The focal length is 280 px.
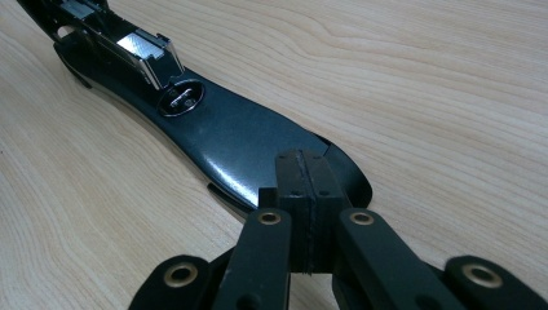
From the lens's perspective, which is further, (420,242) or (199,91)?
(199,91)

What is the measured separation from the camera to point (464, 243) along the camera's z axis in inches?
4.26

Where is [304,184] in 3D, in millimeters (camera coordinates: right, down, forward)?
(9, 8, 83)

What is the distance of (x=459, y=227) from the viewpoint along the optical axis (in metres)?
0.112

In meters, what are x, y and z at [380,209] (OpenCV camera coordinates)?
(0.045, 0.023, 0.117)

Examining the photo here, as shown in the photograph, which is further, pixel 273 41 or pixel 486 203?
pixel 273 41

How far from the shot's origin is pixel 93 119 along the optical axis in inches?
6.92

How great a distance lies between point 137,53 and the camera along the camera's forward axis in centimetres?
13.2

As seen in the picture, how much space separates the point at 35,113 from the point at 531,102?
0.960 ft

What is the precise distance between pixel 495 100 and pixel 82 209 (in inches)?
8.57

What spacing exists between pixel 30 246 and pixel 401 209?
171mm

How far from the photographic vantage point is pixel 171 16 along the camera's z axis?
0.769 ft

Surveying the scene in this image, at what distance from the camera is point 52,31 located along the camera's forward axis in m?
0.183

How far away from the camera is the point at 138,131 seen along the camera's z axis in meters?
0.165

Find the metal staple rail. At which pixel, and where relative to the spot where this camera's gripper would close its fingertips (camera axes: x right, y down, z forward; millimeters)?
(145, 52), offset (-69, -57, 19)

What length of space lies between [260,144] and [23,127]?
16.7 cm

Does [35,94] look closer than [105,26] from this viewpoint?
No

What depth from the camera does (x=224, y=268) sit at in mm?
64
